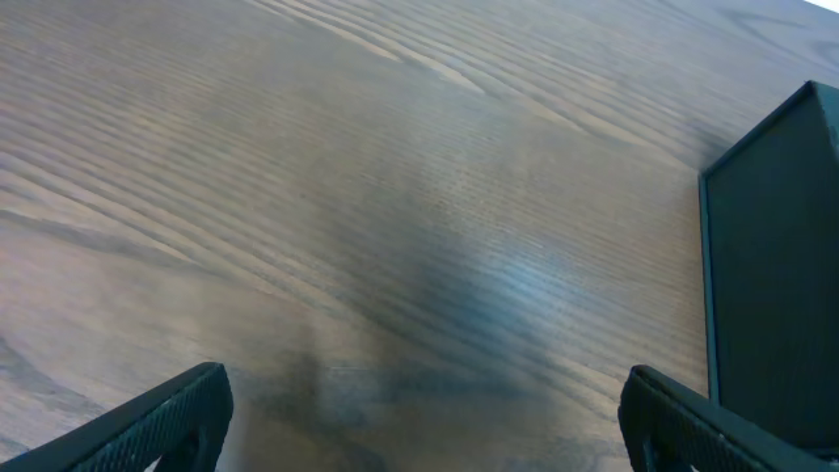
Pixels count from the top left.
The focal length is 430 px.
How far is the box near (774,275) from where the picture was taken?
A) 10cm B) 19cm
B
How far is the box near (774,275) laterally from where the fingertips are?
A) right 16cm B) left 16cm
A
